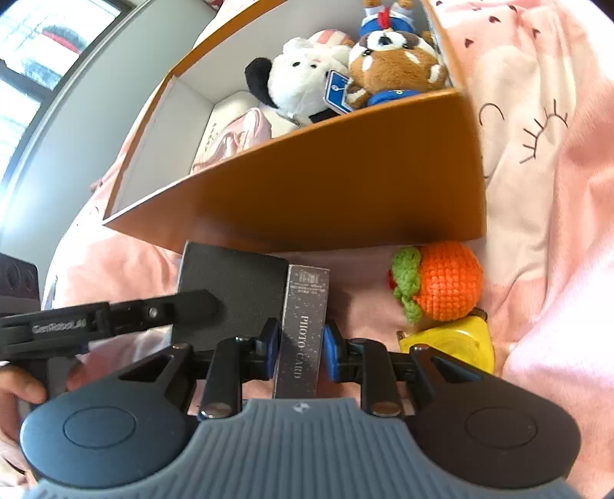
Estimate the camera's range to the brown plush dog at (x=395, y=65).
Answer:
149 millimetres
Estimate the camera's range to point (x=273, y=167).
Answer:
110 millimetres
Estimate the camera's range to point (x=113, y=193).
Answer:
239 millimetres
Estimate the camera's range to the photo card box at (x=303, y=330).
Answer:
133 millimetres
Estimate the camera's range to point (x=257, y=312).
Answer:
179 millimetres
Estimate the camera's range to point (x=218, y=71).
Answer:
283 millimetres
